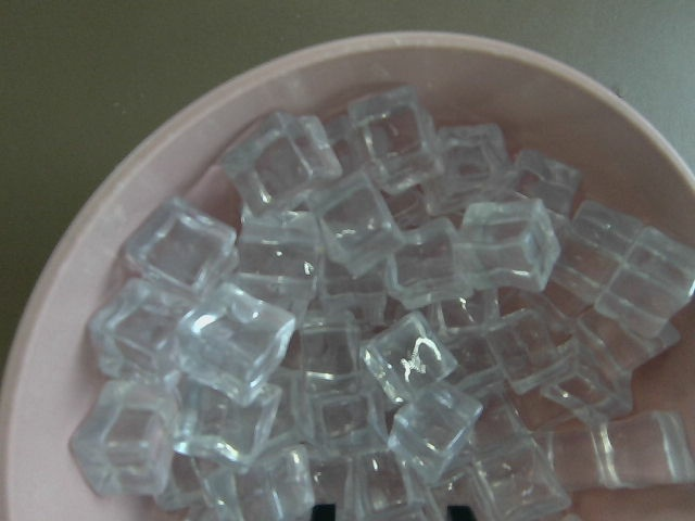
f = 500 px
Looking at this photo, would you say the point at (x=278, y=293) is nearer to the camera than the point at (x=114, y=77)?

yes

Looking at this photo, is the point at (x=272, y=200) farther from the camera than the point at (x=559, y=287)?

no

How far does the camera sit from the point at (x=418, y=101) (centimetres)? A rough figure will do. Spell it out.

fifteen centimetres

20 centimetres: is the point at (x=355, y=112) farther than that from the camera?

no

